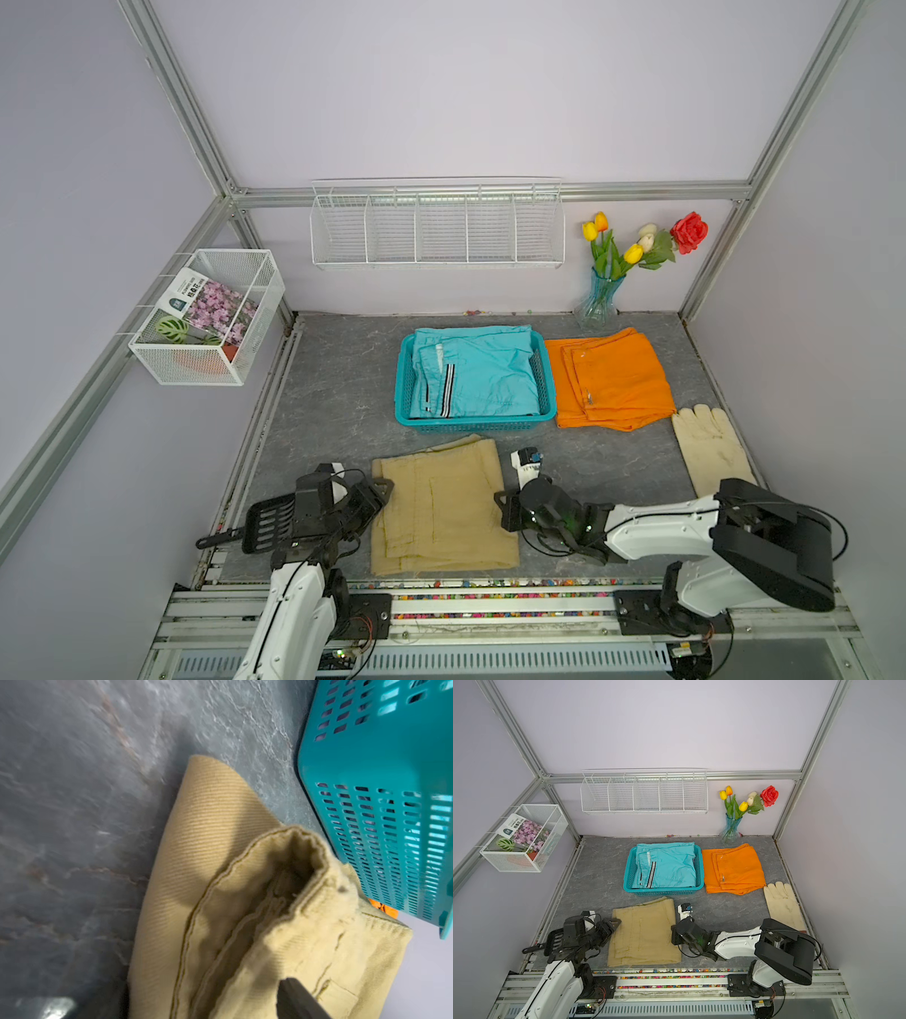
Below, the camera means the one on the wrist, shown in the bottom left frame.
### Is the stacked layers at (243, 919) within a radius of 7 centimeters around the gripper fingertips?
Yes.

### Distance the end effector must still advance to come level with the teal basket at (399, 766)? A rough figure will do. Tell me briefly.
Around 8 centimeters forward.

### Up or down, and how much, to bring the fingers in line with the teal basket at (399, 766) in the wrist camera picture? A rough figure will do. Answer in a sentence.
You need 6 centimeters up.

